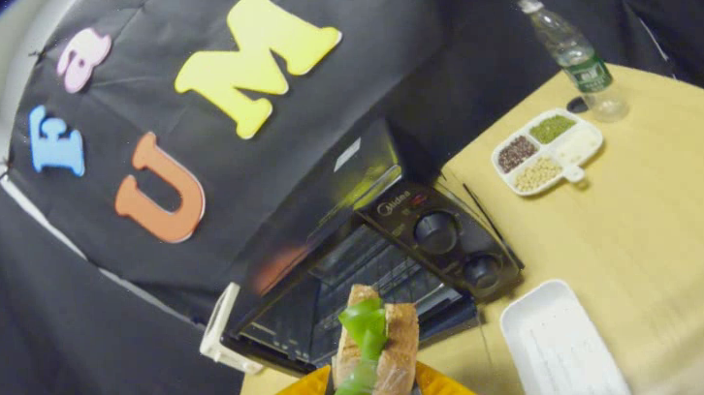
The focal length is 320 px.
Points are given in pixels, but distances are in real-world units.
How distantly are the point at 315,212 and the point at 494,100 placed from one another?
0.49m

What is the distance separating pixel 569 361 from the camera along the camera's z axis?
18.1 centimetres

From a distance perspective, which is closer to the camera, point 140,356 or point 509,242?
point 509,242

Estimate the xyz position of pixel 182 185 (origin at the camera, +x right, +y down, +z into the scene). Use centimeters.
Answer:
(-46.2, -5.4, 77.0)

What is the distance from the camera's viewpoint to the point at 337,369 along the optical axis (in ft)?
0.35

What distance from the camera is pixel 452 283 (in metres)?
0.31

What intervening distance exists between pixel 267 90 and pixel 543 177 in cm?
59.5

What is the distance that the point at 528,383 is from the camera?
0.644 feet

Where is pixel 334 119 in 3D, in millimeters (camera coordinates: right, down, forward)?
(-40, -200, 681)

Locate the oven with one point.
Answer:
(373, 256)

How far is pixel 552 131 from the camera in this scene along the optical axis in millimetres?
393

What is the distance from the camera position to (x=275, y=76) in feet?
2.12

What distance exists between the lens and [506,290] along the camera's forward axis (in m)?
0.30

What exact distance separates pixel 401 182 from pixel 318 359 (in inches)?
12.45

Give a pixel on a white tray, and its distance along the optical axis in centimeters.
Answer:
(565, 355), 18.8 centimeters

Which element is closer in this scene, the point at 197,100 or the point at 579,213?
the point at 579,213

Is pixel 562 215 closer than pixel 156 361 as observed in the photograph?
Yes

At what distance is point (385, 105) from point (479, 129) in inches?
8.39

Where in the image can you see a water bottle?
(572, 57)

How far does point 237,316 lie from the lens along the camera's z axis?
352 mm
